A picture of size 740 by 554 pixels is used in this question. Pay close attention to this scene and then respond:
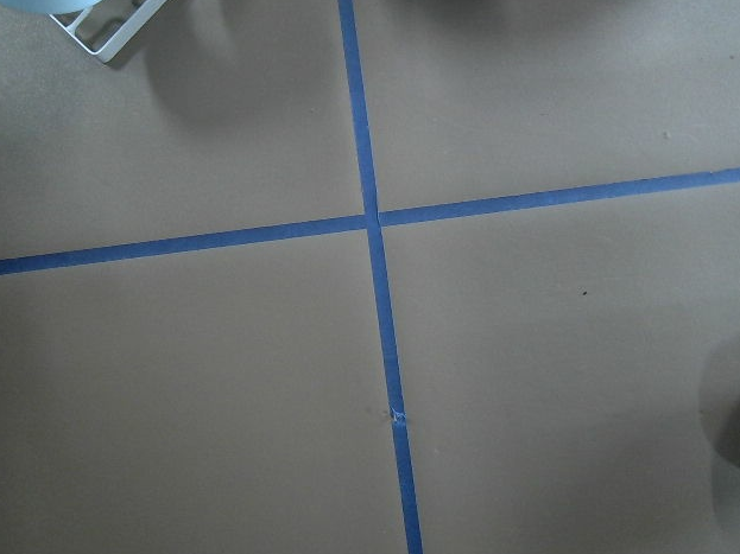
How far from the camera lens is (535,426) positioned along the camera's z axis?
1.229ft

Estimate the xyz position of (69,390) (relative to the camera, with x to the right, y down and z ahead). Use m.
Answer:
(-0.200, 0.076, 0.367)

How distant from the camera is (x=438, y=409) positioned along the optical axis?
373 millimetres

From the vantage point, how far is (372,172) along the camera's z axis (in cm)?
37.4

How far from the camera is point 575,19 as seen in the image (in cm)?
37.8

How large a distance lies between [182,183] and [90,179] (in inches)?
2.40

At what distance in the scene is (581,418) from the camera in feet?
1.23

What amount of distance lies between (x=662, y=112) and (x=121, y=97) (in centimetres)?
36.7

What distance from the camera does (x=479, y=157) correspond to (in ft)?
1.23

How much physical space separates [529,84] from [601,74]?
0.166 feet

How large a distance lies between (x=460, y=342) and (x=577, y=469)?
0.12m

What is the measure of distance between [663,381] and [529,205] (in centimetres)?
15.1

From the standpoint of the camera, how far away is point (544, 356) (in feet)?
1.23

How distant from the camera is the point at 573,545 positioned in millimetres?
374

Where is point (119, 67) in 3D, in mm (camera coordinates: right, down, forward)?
(-168, -141, 370)

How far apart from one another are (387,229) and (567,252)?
123mm

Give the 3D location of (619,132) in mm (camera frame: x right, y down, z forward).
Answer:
(170, -99, 378)

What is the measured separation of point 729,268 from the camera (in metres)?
0.38
